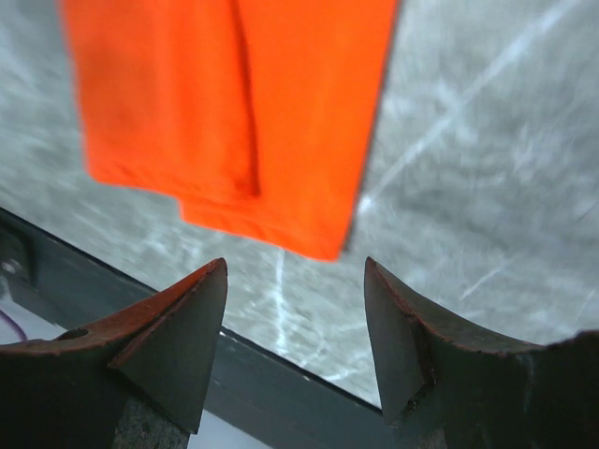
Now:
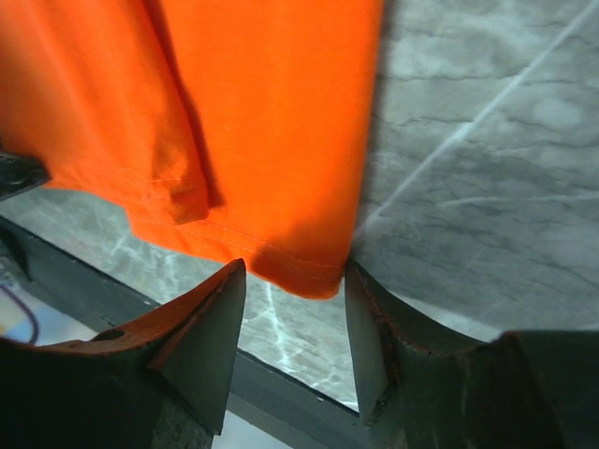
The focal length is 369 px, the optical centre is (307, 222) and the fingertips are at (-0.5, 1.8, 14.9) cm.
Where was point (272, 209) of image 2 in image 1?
[298, 197]
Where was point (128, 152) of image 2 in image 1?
[195, 153]
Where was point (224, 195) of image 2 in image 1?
[263, 187]
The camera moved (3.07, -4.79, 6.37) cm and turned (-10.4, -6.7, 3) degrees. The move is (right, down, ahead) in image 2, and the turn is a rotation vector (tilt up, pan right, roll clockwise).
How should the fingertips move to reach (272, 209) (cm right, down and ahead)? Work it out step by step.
In image 1: (298, 197)
Lens distortion: small
Corrected for the turn = (298, 197) rotated by (10.4, 6.7, -3) degrees = (339, 127)
Parallax in y = 127 - 209 = -82 px
Pixels from centre = 127 - 222 = -95 px
Depth = (focal length × move down - pixels from centre × move ahead) / parallax = (369 × (-4.79) - (-95) × 6.37) / (-82) = (-1767.51 - (-605.15)) / (-82) = -1162.36 / (-82) = 14.2 cm
Right of the camera = (x - centre x) × depth / focal length = (272 - 307) × 14.2 / 369 = -1.3 cm
Down from the camera = (y - centre y) × depth / focal length = (209 - 222) × 14.2 / 369 = -0.5 cm
From the fingertips = (right, down, depth) - fingertips = (-1.3, -0.5, 14.2) - (-0.5, 1.8, 14.9) = (-0.8, -2.3, -0.7) cm
Between the fingers? no
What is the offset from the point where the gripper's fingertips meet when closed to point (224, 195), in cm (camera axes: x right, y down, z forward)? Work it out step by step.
In image 1: (263, 187)
Lens distortion: small
Corrected for the turn = (263, 187) rotated by (10.4, 6.7, -3) degrees = (302, 119)
Parallax in x = 302 - 224 = 78 px
Pixels from centre = 302 - 307 = -5 px
Depth = (focal length × move right - pixels from centre × move ahead) / parallax = (369 × 3.07 - (-5) × 6.37) / 78 = (1132.83 - (-31.85)) / 78 = 1164.68 / 78 = 14.9 cm
Right of the camera = (x - centre x) × depth / focal length = (224 - 307) × 14.9 / 369 = -3.4 cm
Down from the camera = (y - centre y) × depth / focal length = (195 - 222) × 14.9 / 369 = -1.1 cm
From the fingertips = (right, down, depth) - fingertips = (-3.4, -1.1, 14.9) - (-0.5, 1.8, 14.9) = (-2.9, -2.9, 0.0) cm
Between the fingers? no
